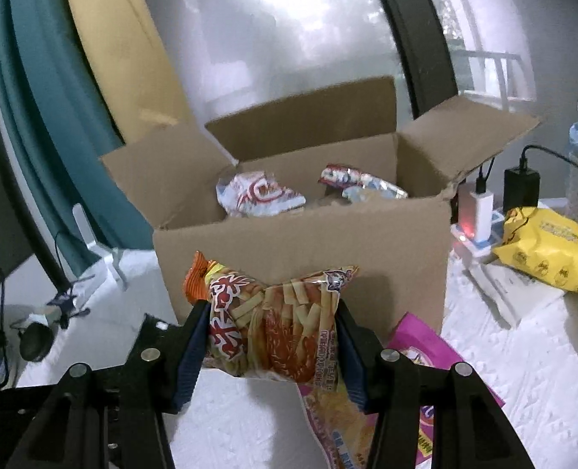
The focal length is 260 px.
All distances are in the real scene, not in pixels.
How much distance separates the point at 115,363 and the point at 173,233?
0.20m

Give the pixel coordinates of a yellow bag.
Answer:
(544, 247)

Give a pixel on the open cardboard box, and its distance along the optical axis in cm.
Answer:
(303, 251), 19.4 cm

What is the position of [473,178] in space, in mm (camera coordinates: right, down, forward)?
(216, -64, 246)

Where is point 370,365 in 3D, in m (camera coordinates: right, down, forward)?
(0.026, 0.040, 0.071)

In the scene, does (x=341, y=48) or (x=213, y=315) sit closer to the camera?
(x=213, y=315)

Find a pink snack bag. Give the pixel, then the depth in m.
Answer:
[421, 357], 0.152 m

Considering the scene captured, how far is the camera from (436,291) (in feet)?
0.62

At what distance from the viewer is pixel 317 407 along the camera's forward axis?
5.99 inches

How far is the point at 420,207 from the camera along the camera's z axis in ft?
0.53

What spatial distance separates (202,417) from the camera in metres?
0.18

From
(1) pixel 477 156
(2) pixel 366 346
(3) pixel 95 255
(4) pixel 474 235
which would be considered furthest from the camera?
(3) pixel 95 255

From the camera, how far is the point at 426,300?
0.638 feet

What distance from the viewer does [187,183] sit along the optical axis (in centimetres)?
32.0

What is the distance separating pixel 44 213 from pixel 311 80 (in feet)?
2.06

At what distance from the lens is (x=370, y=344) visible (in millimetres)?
82

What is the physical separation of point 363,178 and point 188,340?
288 millimetres

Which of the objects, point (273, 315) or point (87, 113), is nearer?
point (273, 315)

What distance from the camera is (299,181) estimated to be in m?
0.42

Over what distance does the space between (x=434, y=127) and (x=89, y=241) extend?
0.63 m
